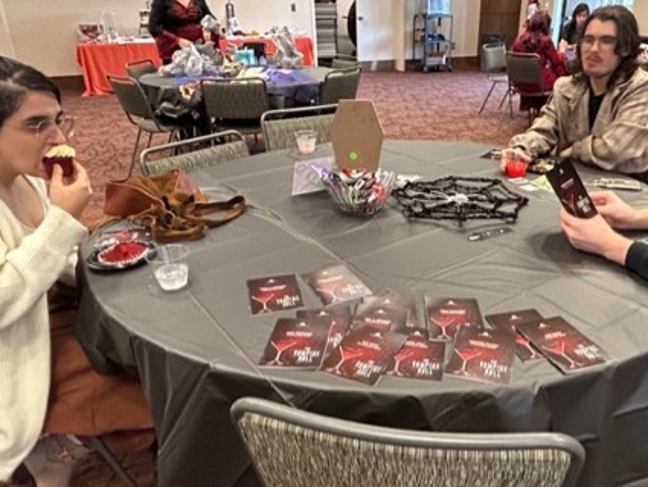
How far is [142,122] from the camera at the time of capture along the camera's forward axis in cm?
421

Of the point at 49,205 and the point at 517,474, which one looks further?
the point at 49,205

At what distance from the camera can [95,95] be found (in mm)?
8367

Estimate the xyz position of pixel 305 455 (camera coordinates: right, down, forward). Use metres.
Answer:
(-0.03, 0.32, 0.80)

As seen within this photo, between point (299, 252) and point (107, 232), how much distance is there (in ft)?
1.89

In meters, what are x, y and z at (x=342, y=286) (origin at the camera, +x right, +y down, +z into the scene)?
(0.05, 0.10, 1.23)

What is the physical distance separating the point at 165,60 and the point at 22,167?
171 inches

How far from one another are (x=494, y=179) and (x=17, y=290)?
1.45m

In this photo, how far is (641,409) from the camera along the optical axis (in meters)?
0.95

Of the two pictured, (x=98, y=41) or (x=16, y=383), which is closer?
(x=16, y=383)

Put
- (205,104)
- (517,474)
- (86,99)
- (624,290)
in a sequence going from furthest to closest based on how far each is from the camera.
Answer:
(86,99), (205,104), (624,290), (517,474)

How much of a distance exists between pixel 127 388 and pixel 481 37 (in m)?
11.0

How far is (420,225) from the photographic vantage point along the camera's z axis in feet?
5.03

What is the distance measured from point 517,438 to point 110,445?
43.9 inches

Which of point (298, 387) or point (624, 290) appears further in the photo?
point (624, 290)

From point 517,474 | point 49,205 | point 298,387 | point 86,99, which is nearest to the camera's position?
point 517,474

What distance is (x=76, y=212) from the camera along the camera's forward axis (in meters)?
1.35

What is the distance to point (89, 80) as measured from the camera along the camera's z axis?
8.32 meters

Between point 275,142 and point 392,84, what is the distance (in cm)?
688

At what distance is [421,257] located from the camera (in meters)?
1.34

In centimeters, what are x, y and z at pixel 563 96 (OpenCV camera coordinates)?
(109, -66, 233)

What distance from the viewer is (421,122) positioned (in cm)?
622

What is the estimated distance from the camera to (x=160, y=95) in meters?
3.90
